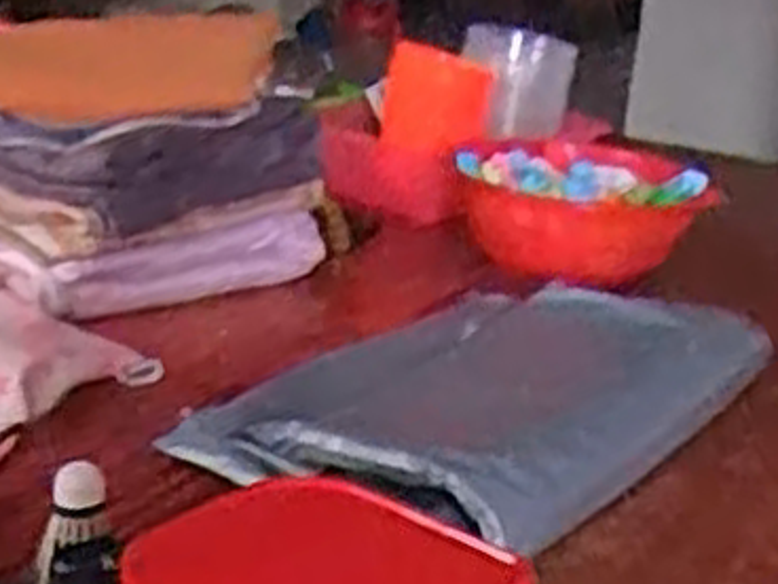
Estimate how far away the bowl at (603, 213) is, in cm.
134.5
